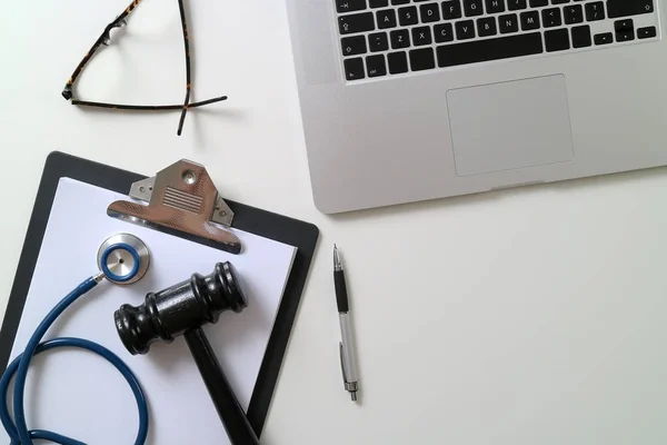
Q1. need width of the stethoscope chest piece located at (123, 258)
(Unit: mm) Number only.
A1. 45

Q2. From the camera, how far is the metal clipboard clip located at (180, 205)? (Unit: mm) Number only.
A2. 679

Q3. how long the black keyboard key located at (489, 49) in real life
(Unit: mm) Number only.
A3. 90

